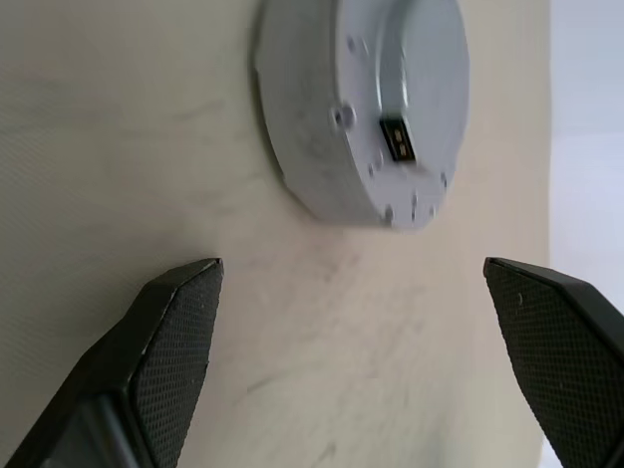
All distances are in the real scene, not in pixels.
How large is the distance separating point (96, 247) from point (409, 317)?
0.171 metres

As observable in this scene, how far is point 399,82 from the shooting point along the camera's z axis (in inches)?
4.22

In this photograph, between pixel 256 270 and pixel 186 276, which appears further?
pixel 256 270

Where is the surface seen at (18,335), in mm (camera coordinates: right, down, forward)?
(-55, 19, 73)

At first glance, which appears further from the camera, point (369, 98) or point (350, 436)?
point (350, 436)

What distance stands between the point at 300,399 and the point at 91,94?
11.6 cm

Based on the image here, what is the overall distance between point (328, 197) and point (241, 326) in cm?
4.7

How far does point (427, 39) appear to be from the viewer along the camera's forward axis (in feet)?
0.379

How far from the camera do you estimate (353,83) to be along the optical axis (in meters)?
0.101

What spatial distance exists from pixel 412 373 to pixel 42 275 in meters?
0.196

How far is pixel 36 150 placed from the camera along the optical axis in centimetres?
7.5

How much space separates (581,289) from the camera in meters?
0.072

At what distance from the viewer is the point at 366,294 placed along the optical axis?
176 mm

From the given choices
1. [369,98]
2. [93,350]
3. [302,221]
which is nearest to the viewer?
[93,350]

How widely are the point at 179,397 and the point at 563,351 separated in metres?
0.070

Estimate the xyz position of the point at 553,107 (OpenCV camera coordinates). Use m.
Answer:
(0.351, -0.185, 0.566)

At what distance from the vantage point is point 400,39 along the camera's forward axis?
0.106m

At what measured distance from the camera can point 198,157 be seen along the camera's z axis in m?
0.103

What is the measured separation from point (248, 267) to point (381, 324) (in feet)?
0.313

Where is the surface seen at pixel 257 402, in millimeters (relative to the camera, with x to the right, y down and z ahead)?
(-17, 53, 122)

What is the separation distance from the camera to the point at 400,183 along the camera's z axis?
0.414 ft

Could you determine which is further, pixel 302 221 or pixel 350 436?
pixel 350 436

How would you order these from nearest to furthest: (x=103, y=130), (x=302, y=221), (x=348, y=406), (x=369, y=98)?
(x=103, y=130)
(x=369, y=98)
(x=302, y=221)
(x=348, y=406)
